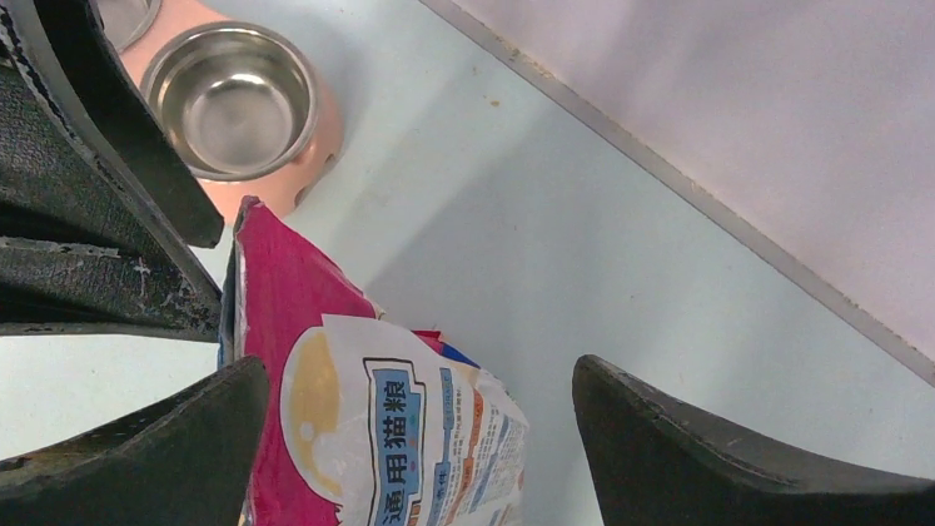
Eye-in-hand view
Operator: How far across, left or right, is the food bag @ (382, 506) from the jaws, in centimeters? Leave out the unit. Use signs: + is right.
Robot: -1.2
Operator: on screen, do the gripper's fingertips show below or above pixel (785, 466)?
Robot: above
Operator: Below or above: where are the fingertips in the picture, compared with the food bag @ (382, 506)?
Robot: above
